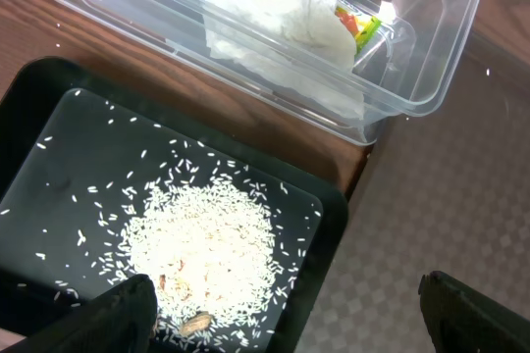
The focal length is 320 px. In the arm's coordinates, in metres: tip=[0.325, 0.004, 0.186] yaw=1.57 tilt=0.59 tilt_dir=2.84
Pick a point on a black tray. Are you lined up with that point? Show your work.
Black tray: pixel (53, 86)
Where the gripper would land: (241, 237)
Gap right in the image ~ -0.155 m
Gap up in the image ~ 0.123 m
Image right, in the arm's axes = (cos(yaw), sin(yaw)) = (cos(1.57), sin(1.57)) = (0.001, 1.000)
Image up, in the arm's axes = (-sin(yaw), cos(yaw)) = (-1.000, 0.001)
Move = gap right * image right + gap up * image up = -0.155 * (0.001, 1.000) + 0.123 * (-1.000, 0.001) = (-0.123, -0.155) m
Target = tip + move = (0.325, 0.004) + (-0.123, -0.155) = (0.202, -0.151) m
Distance to move = sqrt((-0.123)**2 + (-0.155)**2) = 0.198 m
Lined up (within 0.02 m)? 0.198 >= 0.02, so no
